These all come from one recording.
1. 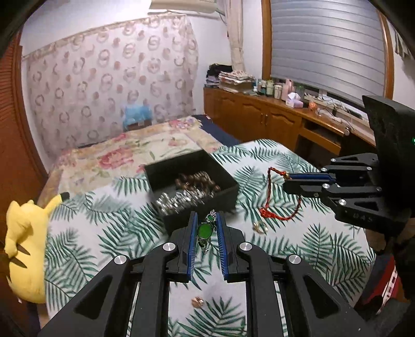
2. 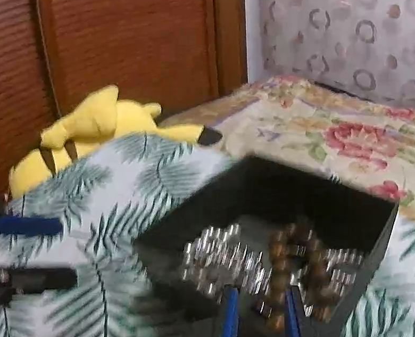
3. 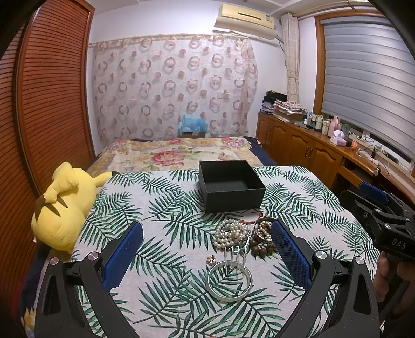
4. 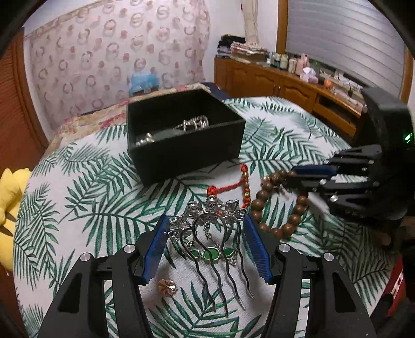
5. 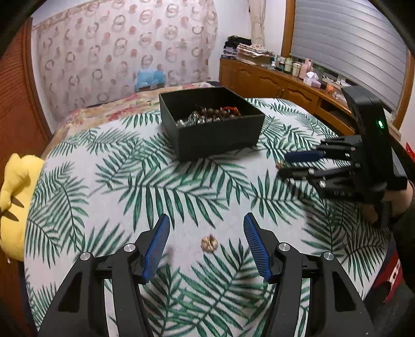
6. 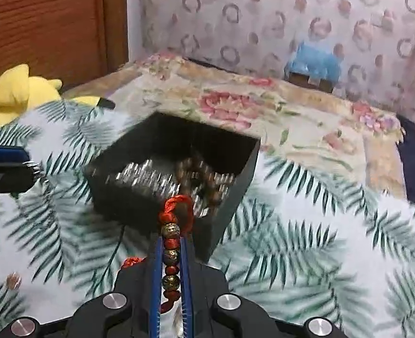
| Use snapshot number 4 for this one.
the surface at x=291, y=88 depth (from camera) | 104 centimeters |
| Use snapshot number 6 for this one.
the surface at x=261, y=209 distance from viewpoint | 30 centimeters |
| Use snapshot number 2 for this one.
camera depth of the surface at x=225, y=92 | 151 centimeters |
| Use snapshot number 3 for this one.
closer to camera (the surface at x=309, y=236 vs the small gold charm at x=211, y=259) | The small gold charm at x=211, y=259 |
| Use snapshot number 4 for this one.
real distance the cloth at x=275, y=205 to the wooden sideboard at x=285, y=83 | 137 centimeters |
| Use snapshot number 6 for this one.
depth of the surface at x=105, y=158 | 27 centimeters |
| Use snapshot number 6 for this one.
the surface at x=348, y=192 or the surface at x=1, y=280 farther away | The surface at x=348, y=192 |
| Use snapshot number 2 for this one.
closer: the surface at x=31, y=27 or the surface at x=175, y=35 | The surface at x=31, y=27 |
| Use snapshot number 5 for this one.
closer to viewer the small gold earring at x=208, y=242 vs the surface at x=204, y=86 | The small gold earring at x=208, y=242 |
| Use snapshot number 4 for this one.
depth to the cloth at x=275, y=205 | 16 centimeters |
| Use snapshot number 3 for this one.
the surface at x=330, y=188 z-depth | 110 centimeters |
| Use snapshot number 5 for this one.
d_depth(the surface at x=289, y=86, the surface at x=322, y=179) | 96 centimeters |
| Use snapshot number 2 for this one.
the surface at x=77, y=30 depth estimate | 91 centimeters |
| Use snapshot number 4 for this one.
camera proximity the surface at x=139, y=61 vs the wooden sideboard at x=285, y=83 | The wooden sideboard at x=285, y=83 |
